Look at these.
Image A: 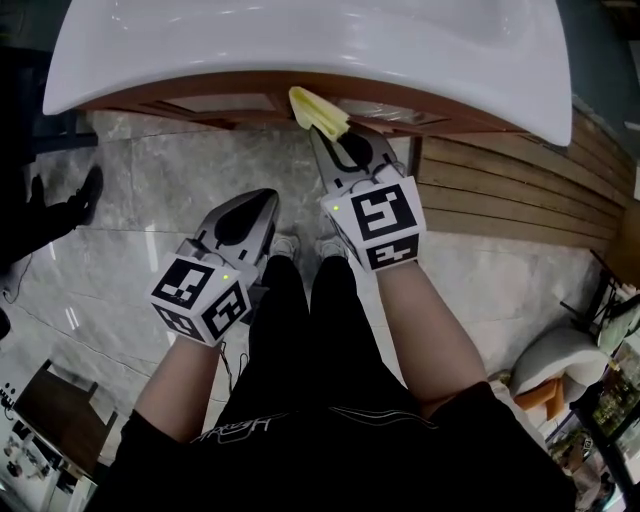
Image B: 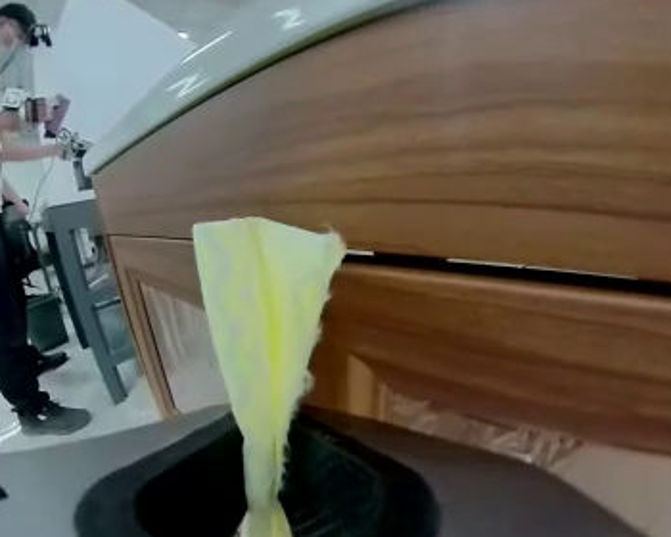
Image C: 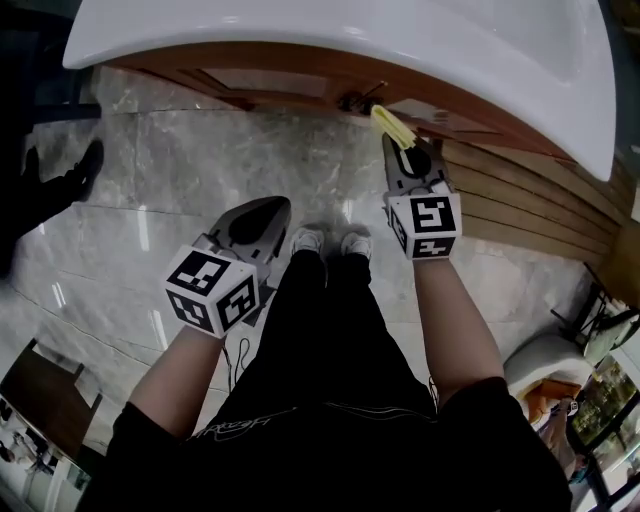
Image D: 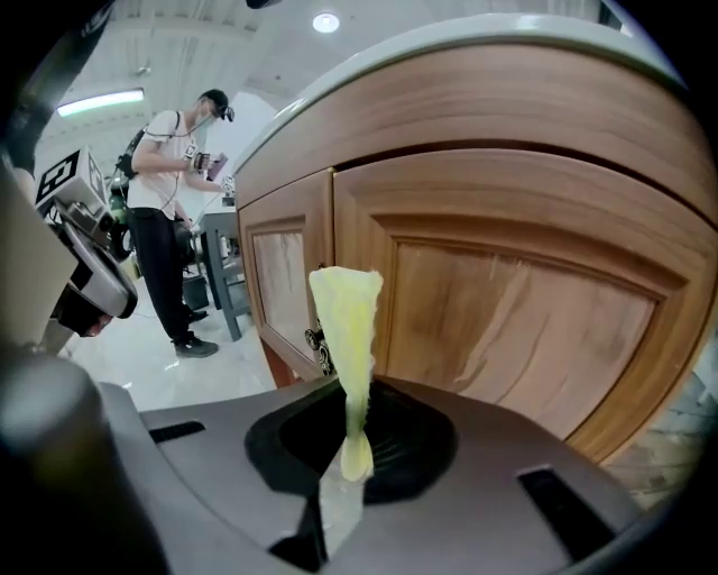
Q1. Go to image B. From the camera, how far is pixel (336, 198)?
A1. 10.0 cm

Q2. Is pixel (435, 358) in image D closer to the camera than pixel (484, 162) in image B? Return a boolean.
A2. false

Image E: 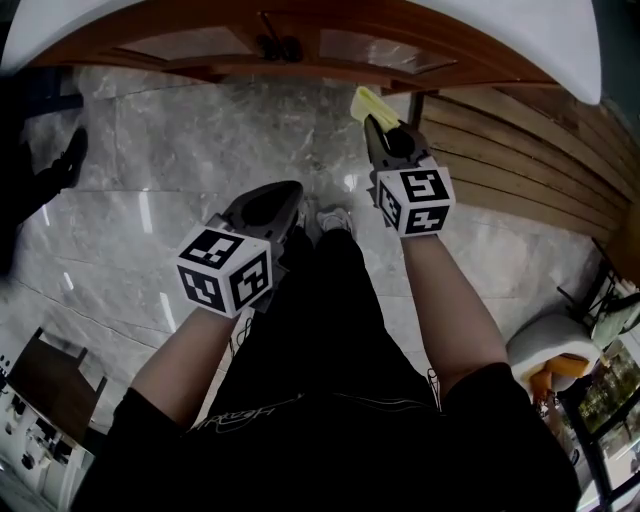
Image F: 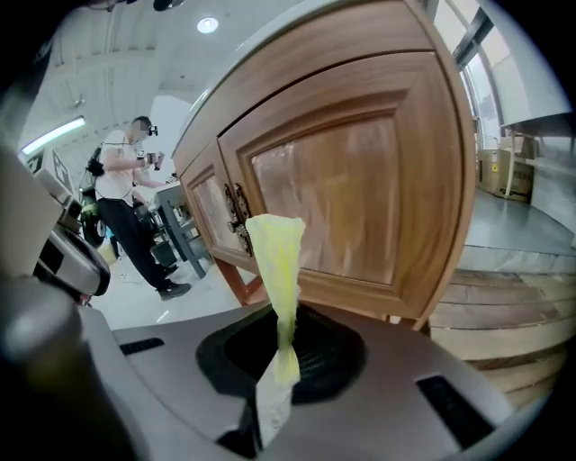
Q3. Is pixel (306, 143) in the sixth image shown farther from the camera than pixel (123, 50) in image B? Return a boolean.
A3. false

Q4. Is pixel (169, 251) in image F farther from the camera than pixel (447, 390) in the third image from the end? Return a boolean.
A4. true

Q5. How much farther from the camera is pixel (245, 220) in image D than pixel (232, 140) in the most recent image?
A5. 9.5 cm

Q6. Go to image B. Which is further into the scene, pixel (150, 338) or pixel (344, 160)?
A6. pixel (150, 338)

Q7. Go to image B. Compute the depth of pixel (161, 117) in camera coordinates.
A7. 14.0 cm

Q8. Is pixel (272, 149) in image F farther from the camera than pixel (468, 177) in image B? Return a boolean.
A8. true

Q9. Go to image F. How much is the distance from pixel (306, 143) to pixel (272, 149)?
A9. 4.5 cm

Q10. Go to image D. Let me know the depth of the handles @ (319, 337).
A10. 15.9 cm

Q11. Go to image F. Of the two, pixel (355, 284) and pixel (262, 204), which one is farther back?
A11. pixel (262, 204)

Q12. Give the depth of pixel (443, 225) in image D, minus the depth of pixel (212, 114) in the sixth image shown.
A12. -7.7 cm

